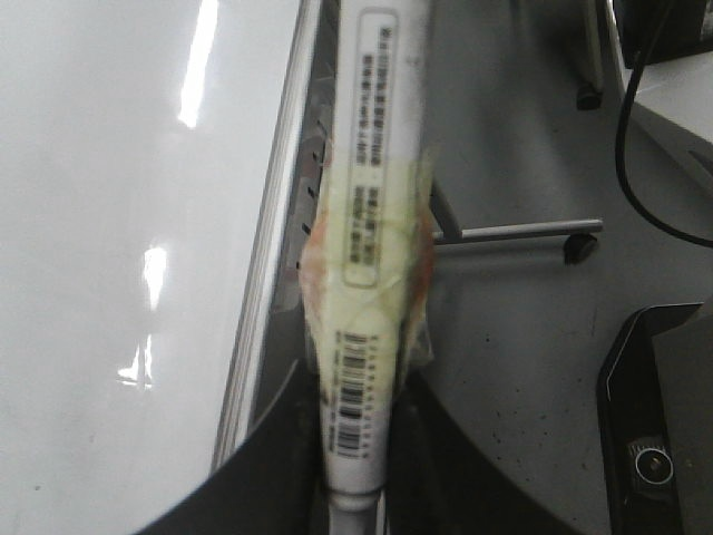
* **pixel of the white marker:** (373, 167)
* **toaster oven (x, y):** not in frame
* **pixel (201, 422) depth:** 32.2 cm
